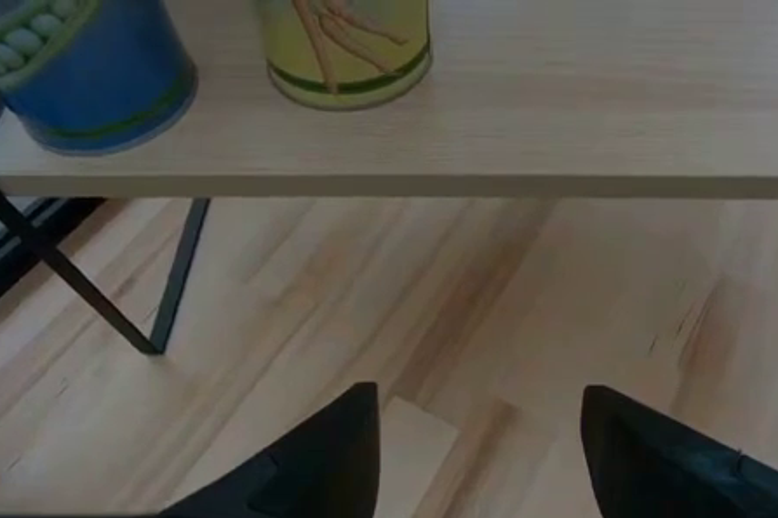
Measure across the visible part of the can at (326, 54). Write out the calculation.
Real span ≈ 6.0 cm
Edges: (265, 54), (430, 54)
Span in the image = 430 − 265 = 165 px
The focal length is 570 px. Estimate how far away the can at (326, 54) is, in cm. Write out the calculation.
Depth = focal length × real span / span in the image = 570 × 6.0 / 165 = 20.7 cm
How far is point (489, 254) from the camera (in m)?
0.358
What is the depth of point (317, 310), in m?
0.341
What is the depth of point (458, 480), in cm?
28.9
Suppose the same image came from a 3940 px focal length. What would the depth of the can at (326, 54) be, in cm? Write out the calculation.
Depth = focal length × real span / span in the image = 3940 × 6.0 / 165 = 143.3 cm
